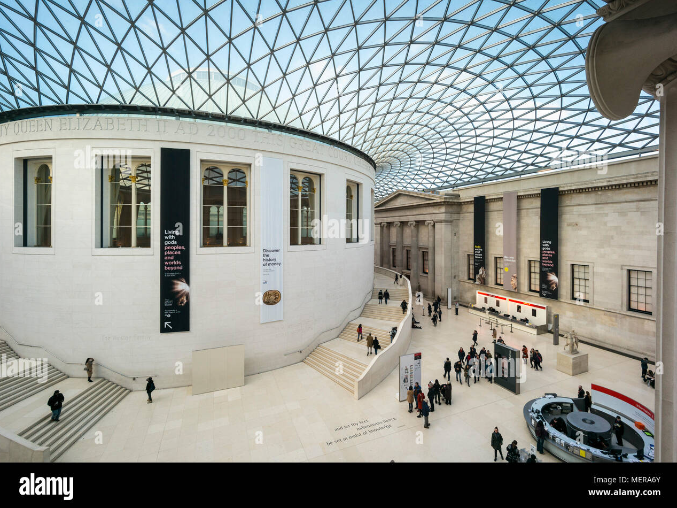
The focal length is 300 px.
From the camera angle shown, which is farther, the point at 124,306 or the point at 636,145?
the point at 636,145

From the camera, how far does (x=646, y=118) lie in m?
25.2

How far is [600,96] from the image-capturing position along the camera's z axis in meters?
4.22

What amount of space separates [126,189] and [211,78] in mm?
8682

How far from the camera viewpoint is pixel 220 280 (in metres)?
17.1

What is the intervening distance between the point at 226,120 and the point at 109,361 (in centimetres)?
1519

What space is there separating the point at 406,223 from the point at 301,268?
25883 millimetres

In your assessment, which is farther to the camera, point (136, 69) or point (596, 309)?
point (596, 309)

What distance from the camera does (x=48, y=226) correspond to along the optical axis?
55.9 feet

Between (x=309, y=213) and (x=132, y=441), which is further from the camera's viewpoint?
(x=309, y=213)

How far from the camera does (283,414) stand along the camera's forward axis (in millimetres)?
13676

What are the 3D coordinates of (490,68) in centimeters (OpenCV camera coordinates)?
(1102, -1348, 2195)

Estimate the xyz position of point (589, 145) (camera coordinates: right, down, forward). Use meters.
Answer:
(25.12, -10.88, 30.18)

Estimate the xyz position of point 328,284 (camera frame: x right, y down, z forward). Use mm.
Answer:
(-686, 2178, 21405)

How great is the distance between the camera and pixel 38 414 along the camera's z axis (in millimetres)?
12539

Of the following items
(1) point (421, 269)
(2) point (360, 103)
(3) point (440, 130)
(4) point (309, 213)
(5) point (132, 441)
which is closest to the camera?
(5) point (132, 441)

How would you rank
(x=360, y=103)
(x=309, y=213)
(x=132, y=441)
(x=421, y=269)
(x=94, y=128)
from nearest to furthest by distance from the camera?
(x=132, y=441) → (x=94, y=128) → (x=309, y=213) → (x=360, y=103) → (x=421, y=269)

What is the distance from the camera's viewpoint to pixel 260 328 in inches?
714

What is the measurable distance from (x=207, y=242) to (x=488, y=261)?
27168 millimetres

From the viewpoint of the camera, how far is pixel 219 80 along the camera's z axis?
64.1 feet

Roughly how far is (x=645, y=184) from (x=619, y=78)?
22095 mm

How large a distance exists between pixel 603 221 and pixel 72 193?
33.4 meters

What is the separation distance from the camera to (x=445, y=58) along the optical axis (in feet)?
70.6
